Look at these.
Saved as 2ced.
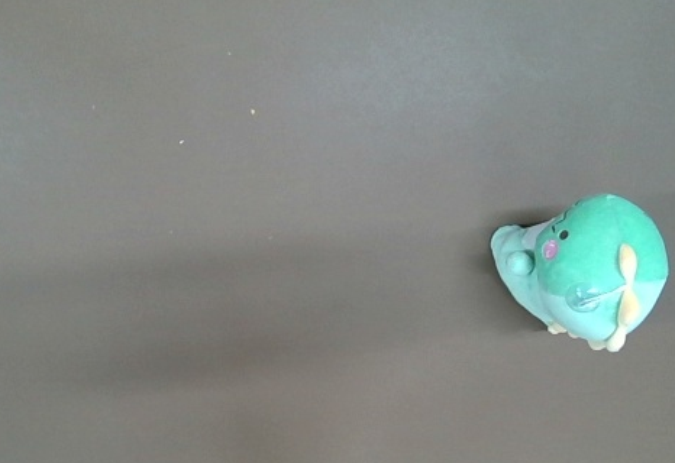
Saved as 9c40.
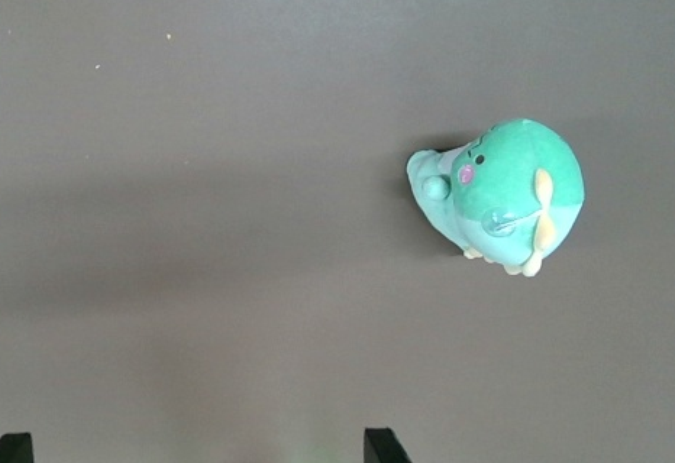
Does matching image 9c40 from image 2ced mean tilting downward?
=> Yes.
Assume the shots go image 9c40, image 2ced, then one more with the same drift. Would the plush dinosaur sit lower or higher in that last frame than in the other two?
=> Lower.
